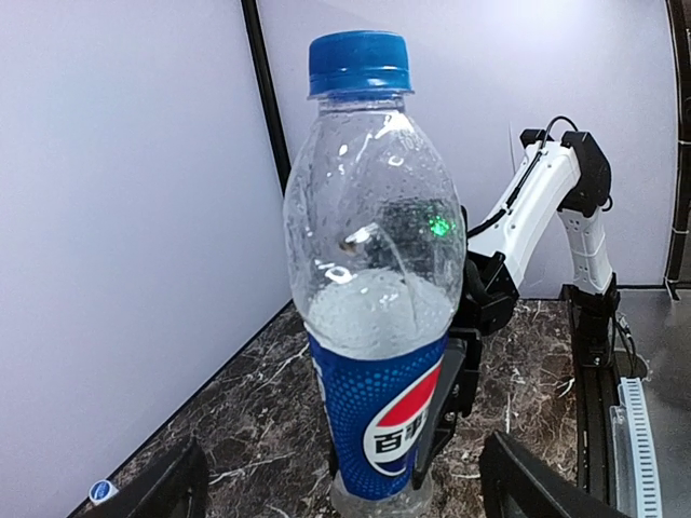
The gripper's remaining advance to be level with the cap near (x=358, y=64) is 0.056 metres.
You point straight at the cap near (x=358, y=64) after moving 0.004 metres right and 0.100 metres up.
